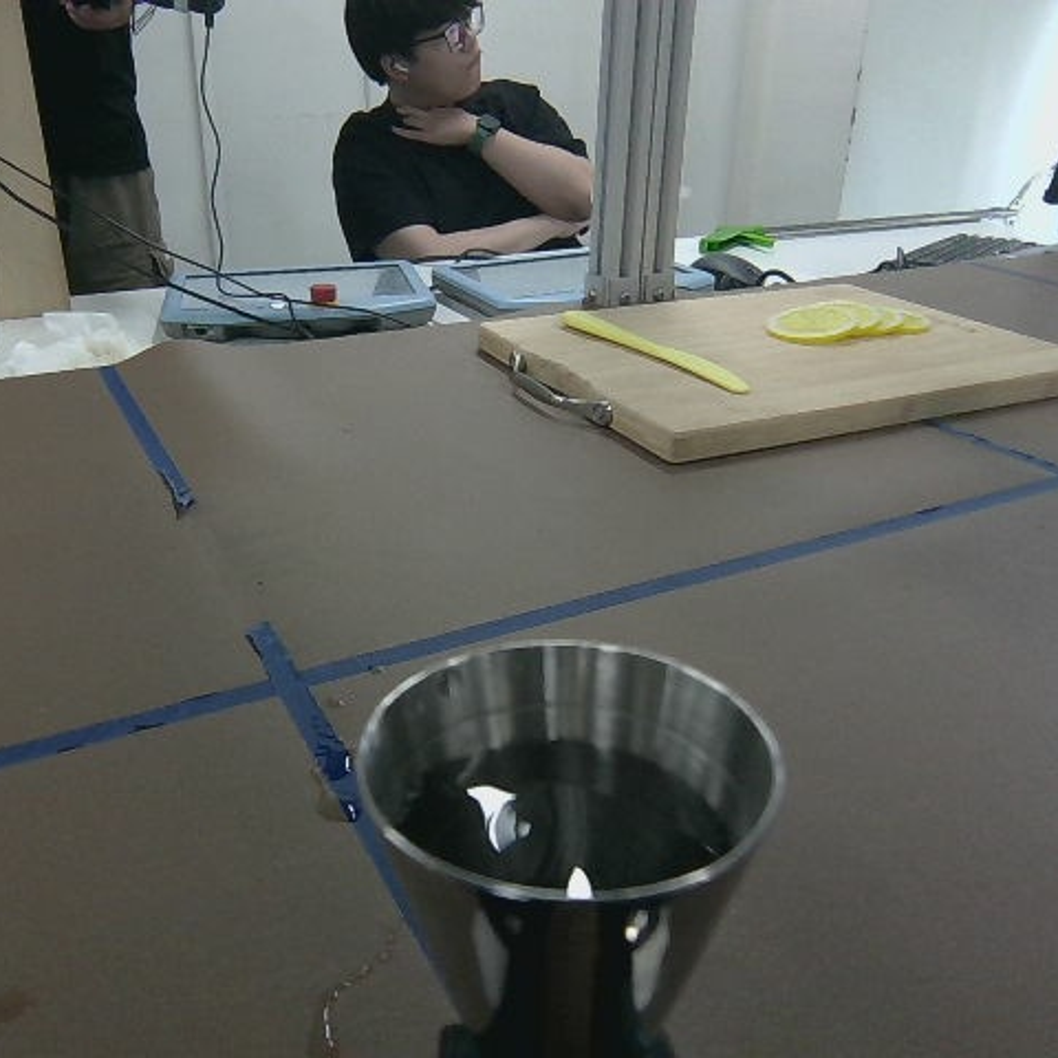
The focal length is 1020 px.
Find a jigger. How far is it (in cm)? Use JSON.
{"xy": [640, 821], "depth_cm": 20.1}
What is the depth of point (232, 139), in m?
2.44
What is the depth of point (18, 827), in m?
0.28
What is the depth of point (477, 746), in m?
0.20
